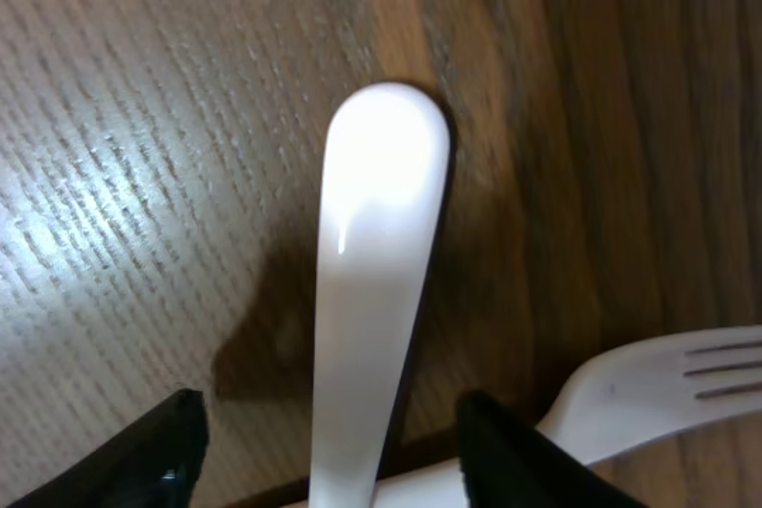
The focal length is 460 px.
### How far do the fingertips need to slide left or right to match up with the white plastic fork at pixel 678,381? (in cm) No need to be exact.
right: 8 centimeters

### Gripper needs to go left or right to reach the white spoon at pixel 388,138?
right

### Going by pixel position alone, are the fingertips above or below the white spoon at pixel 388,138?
below

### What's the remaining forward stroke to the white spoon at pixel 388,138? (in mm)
14 millimeters

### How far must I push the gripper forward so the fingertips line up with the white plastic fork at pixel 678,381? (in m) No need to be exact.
0.01 meters

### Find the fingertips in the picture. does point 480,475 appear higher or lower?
lower

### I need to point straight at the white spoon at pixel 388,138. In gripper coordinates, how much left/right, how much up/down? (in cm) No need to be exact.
right: 1 centimeter / up: 5 centimeters

